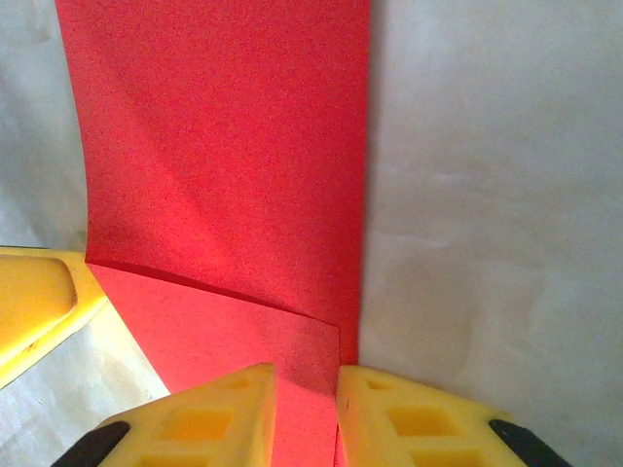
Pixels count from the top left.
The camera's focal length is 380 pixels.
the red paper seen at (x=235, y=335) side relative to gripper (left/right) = Left.
